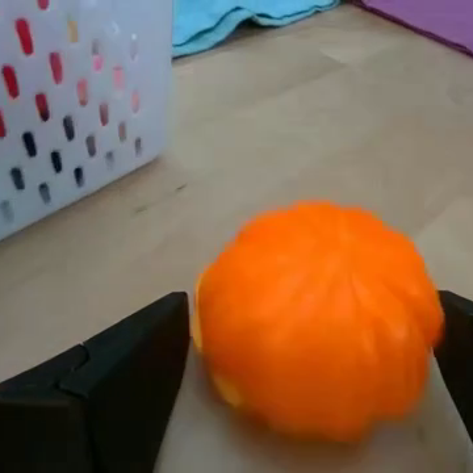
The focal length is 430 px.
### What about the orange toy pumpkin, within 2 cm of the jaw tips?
No

